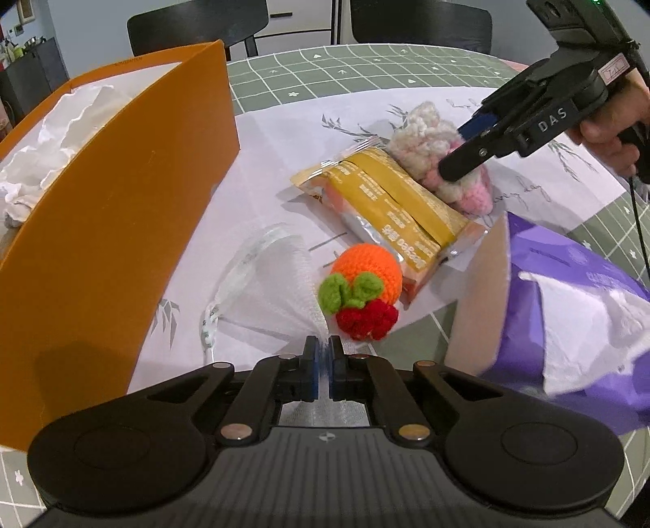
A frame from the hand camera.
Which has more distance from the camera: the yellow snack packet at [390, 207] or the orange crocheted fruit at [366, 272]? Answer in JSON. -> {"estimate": "yellow snack packet"}
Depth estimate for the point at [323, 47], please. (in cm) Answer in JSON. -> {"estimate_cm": 45.2}
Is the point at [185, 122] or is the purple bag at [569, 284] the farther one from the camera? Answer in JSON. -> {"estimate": "point at [185, 122]"}
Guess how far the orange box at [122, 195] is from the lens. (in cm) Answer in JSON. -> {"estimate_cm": 12.7}
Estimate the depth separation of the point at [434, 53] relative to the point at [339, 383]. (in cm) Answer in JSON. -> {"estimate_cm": 37.9}
